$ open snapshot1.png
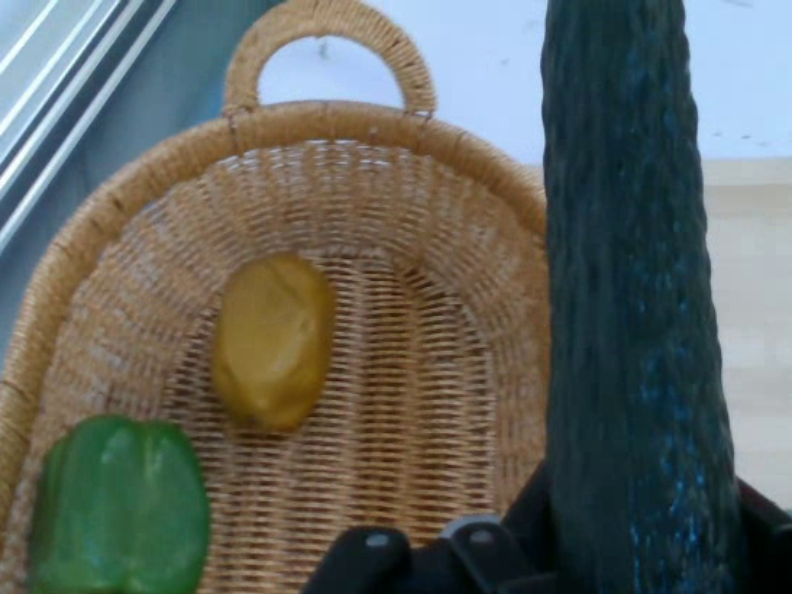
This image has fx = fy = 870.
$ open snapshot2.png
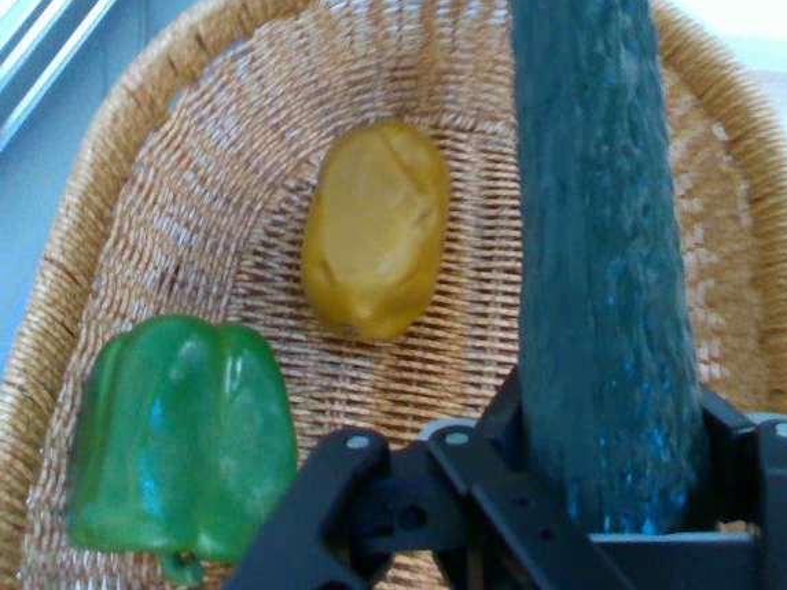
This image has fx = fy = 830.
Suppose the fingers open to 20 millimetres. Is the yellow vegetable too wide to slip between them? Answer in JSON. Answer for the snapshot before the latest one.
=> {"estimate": true}
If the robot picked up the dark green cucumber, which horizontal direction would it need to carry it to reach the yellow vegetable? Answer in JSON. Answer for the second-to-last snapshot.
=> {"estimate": "left"}
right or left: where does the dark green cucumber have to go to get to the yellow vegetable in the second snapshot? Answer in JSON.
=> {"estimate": "left"}
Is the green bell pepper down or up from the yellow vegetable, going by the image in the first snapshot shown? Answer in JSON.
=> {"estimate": "down"}
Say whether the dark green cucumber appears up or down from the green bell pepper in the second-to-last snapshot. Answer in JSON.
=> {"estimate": "up"}
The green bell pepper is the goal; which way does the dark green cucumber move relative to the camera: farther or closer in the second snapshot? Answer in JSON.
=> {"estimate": "farther"}
